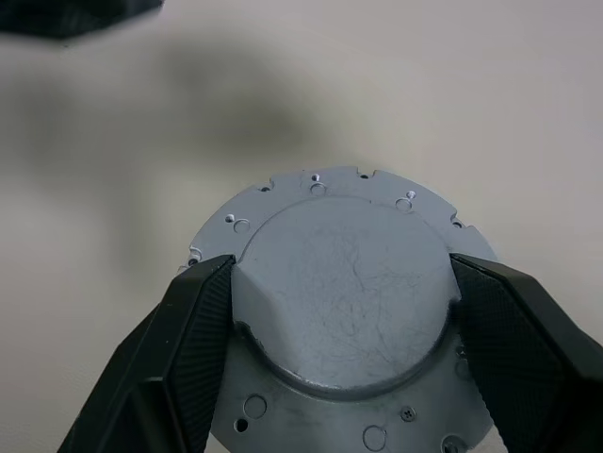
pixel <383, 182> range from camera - 114 millimetres
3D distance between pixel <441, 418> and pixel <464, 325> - 21 millimetres
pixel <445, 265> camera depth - 93 millimetres
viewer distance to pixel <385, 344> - 82 millimetres
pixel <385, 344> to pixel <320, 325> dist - 15 millimetres
